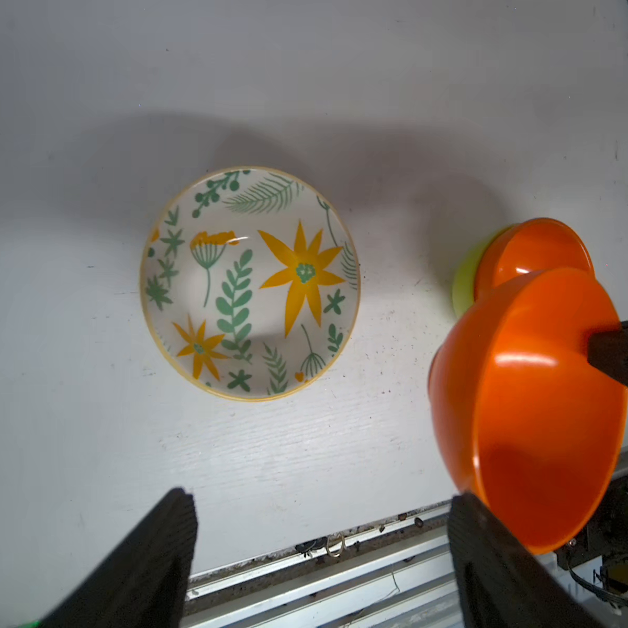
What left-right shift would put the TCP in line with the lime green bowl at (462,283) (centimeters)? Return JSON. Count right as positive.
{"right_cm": 11.9}
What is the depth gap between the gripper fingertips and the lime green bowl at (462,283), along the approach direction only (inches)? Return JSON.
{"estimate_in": 8.6}
